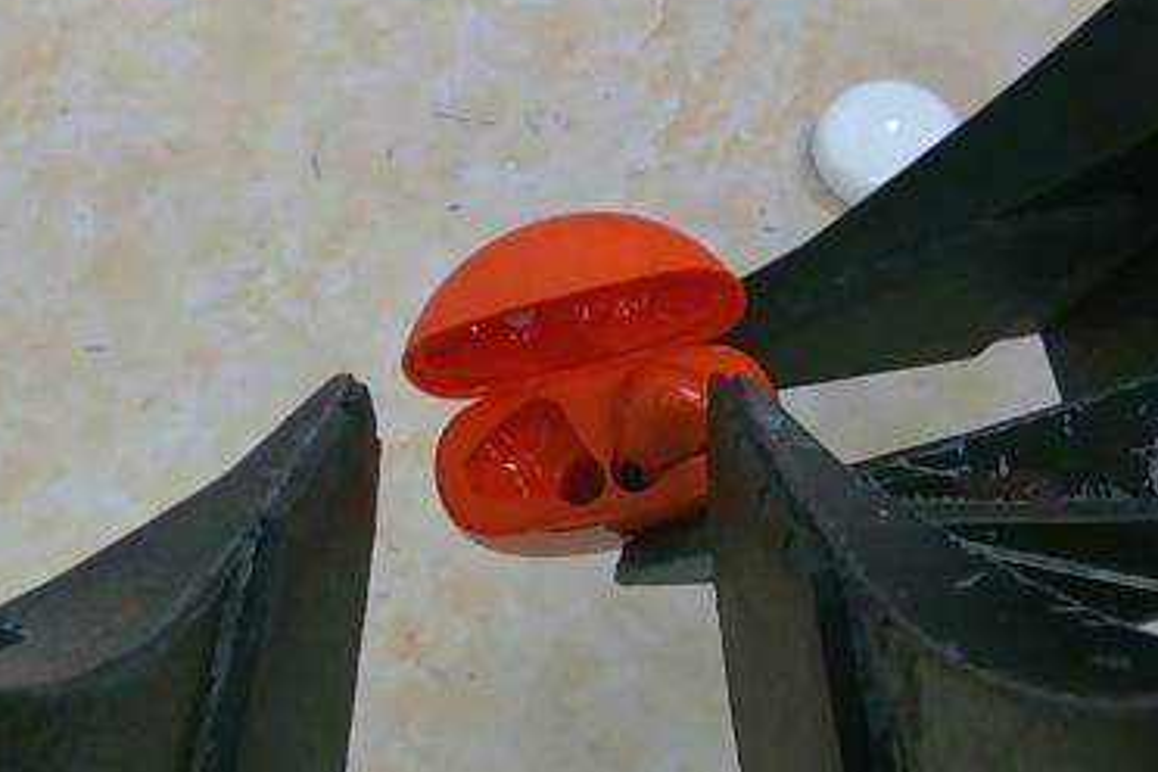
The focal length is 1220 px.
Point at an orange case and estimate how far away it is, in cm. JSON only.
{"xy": [571, 328], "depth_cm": 16.3}
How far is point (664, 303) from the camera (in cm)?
16.2
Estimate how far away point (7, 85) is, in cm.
48.4
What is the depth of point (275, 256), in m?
0.428
